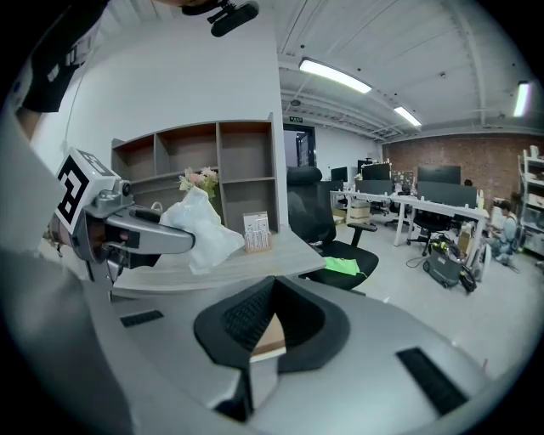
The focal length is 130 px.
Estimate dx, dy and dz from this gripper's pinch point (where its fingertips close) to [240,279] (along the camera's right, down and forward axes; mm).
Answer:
(-87, 122, 211)

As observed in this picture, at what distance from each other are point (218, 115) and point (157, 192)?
0.54m

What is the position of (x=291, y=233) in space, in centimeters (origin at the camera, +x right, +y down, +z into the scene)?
(8.1, 9.4, 63.0)

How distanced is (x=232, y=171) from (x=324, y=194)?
83.0 cm

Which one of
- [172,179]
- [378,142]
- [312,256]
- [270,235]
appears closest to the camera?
[312,256]

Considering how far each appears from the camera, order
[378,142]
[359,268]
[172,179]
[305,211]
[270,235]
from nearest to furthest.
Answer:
[270,235], [172,179], [359,268], [305,211], [378,142]

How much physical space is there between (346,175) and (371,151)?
2752 millimetres

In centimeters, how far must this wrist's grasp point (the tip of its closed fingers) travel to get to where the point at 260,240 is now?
37.5

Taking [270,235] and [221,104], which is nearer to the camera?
[270,235]

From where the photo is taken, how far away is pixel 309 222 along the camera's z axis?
106.2cm

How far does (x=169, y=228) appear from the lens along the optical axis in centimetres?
12.2

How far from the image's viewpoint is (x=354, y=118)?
2.90 meters

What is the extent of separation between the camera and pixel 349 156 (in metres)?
3.81

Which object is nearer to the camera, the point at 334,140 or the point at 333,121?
the point at 333,121

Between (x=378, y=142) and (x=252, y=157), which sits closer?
(x=252, y=157)

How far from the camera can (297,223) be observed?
1.05 metres

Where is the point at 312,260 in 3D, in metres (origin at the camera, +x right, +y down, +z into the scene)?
(0.116, 0.146, 0.385)

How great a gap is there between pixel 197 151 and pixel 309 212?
917 mm

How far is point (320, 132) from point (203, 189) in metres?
4.20

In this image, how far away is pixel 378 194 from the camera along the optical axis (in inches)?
72.98

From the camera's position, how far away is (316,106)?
101.09 inches

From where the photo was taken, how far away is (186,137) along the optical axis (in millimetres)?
532

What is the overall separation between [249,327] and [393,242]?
2.65m

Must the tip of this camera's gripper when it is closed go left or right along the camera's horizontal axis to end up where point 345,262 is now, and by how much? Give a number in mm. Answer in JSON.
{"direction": "right", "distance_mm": 458}

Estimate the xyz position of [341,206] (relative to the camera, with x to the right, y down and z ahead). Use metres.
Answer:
(2.102, -0.268, 3.835)

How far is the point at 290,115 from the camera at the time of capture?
2.70 metres

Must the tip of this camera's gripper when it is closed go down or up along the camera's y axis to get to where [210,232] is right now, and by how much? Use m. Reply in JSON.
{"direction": "up", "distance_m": 0.029}
